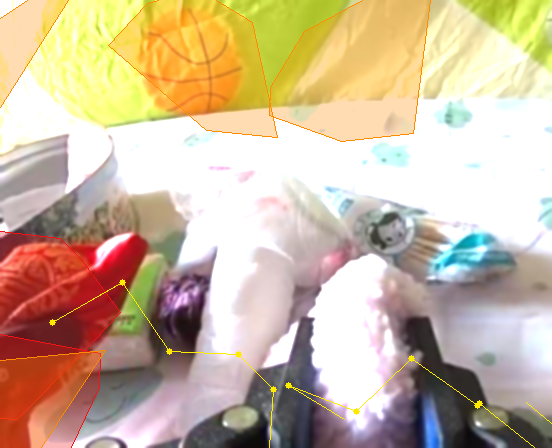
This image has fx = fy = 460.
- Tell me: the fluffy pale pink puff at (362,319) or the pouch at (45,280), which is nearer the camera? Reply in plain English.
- It's the fluffy pale pink puff.
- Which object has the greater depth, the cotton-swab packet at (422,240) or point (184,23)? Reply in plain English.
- Point (184,23), it's more distant.
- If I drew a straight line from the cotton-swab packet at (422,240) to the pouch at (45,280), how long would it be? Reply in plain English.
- I get 16.4 cm.
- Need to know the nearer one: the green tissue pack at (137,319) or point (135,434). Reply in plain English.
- Pretty sure it's point (135,434).
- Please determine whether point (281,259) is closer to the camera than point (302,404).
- nope
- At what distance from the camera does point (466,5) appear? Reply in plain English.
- 42.2 cm.
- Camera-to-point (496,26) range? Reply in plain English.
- Somewhere near 42.1 cm.
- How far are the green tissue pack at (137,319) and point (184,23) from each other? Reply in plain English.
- About 41.9 cm, straight-line.
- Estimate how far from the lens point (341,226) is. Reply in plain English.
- Somewhere near 21.5 cm.
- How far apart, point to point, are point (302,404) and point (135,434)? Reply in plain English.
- Looks like 12.3 cm.
